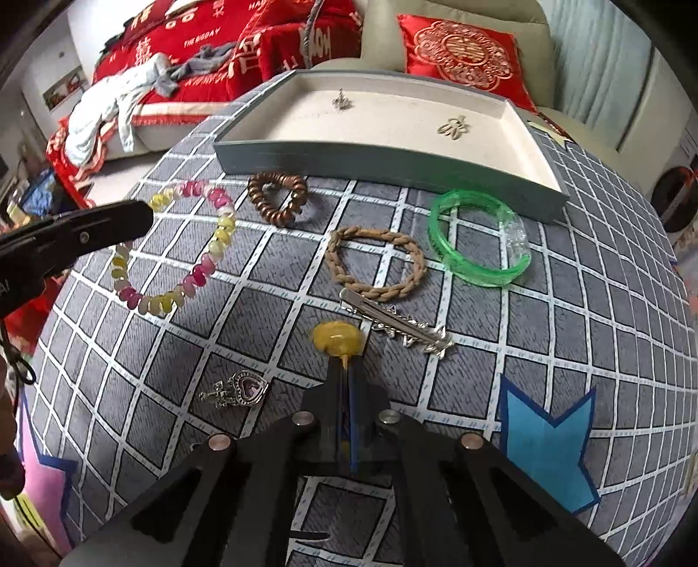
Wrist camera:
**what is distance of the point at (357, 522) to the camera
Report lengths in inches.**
3.7

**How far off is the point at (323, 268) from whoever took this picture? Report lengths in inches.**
6.2

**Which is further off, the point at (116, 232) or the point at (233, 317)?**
point at (233, 317)

